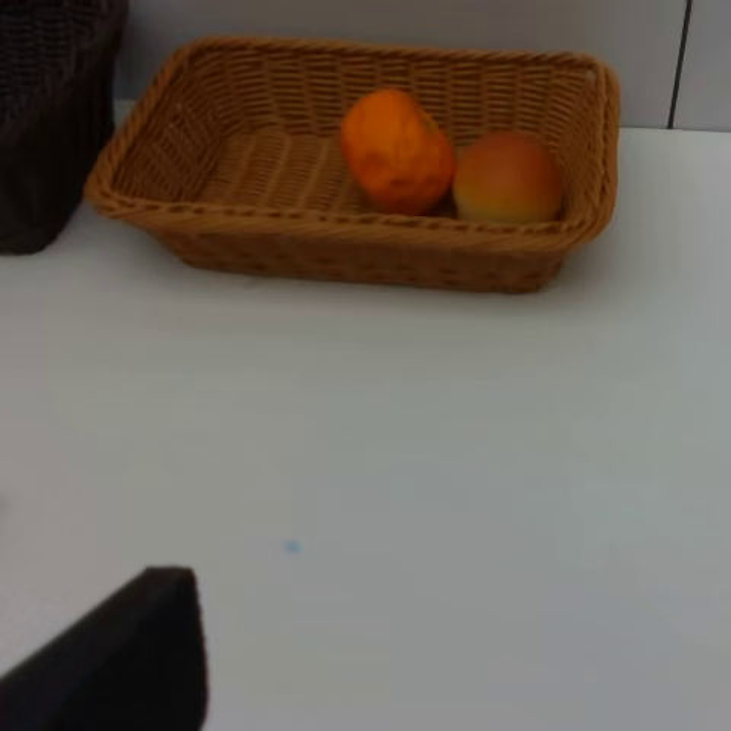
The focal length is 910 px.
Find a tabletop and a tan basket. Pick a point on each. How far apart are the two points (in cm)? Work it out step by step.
Tabletop: pixel (640, 396), depth: about 44.7 cm
Tan basket: pixel (351, 252), depth: about 48.1 cm
Difference across the image: about 16.4 cm
Depth difference = 48.1 - 44.7 = 3.4 cm
Total distance = sqrt(difference across the image^2 + depth difference^2) = sqrt(16.4^2 + 3.4^2) = 16.7 cm
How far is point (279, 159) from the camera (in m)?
0.58
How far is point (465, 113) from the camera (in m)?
0.58
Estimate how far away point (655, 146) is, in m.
0.60
